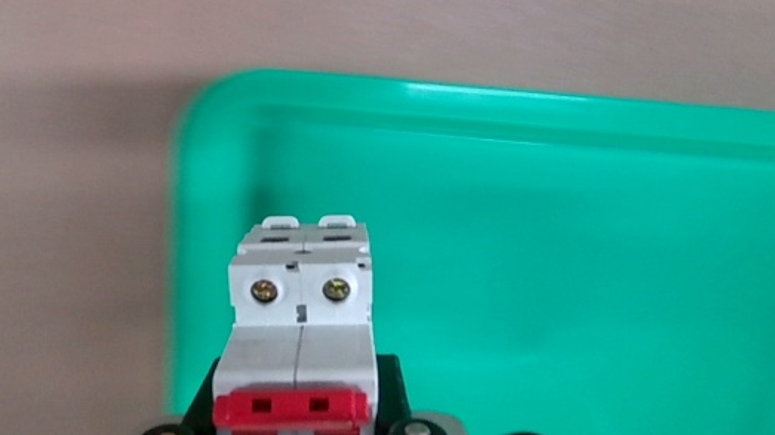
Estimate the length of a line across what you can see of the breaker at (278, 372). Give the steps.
Real size: about 3.7 cm
Opposite edges: (214, 372), (377, 372)
Apparent size = 377 - 214 = 163 px
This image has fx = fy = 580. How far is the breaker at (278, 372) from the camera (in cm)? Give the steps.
Depth = focal length * real size / apparent size = 580 * 3.7 / 163 = 13.2 cm
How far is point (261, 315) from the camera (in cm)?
14.7
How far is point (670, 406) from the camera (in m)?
0.292
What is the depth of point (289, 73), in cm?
24.3
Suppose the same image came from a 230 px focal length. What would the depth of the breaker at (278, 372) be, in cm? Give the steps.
Depth = focal length * real size / apparent size = 230 * 3.7 / 163 = 5.2 cm
